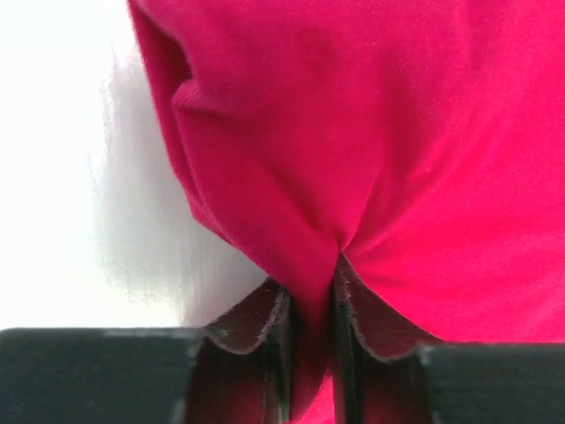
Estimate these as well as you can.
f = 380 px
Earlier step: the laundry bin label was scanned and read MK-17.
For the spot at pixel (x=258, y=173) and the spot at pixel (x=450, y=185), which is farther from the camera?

The spot at pixel (x=450, y=185)

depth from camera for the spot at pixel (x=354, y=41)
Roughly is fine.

11cm

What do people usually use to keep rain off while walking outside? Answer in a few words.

An umbrella or raincoat.

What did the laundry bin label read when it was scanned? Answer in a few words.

It read MK-17.

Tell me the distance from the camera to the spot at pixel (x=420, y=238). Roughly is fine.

15cm

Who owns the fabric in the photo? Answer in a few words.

Can't tell from the photo.

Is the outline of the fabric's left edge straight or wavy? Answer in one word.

Wavy

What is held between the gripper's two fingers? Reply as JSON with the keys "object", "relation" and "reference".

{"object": "cloth", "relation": "between", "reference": "gripper fingers"}

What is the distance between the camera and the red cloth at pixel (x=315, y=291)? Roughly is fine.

12cm

